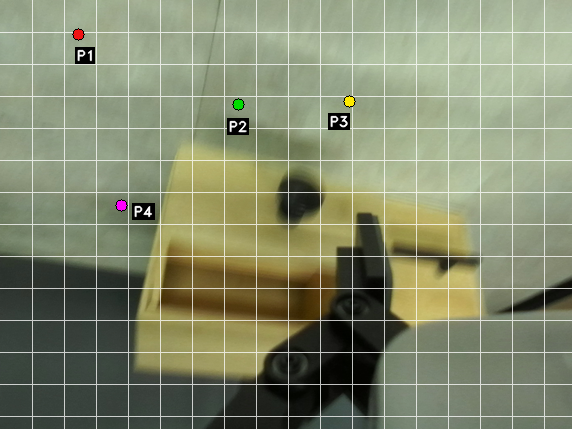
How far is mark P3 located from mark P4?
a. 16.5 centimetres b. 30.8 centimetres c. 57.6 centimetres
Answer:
b
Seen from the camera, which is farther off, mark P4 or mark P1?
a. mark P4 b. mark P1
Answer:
a
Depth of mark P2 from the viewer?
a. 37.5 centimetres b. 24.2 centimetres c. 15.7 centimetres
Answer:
a
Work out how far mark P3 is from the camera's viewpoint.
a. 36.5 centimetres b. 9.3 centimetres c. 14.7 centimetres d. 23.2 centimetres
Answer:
a
